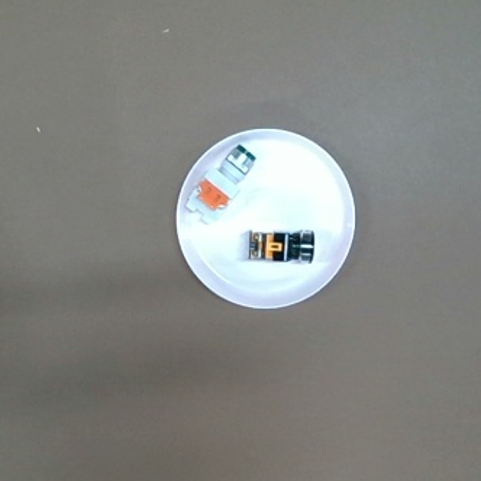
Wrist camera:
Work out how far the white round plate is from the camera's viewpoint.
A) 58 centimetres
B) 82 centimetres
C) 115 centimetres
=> A)
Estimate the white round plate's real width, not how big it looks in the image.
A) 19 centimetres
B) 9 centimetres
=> A)
